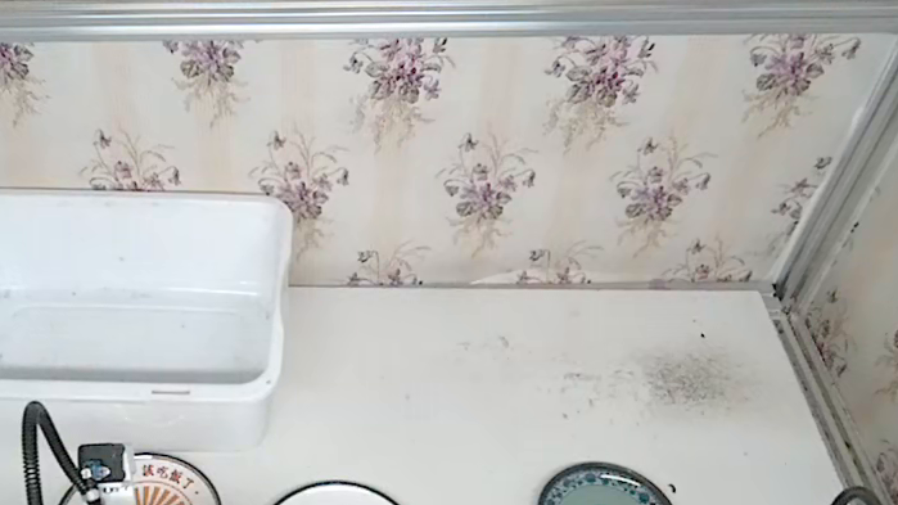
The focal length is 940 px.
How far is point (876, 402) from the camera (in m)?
1.136
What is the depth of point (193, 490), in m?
1.025
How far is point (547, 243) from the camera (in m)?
1.260
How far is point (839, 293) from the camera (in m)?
1.212
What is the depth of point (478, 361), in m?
1.172
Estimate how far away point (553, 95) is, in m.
1.107
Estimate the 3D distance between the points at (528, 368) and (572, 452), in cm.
13.2
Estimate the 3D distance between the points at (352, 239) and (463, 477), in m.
0.381
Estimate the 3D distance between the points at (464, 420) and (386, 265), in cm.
26.2
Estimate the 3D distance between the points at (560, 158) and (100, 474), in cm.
72.6
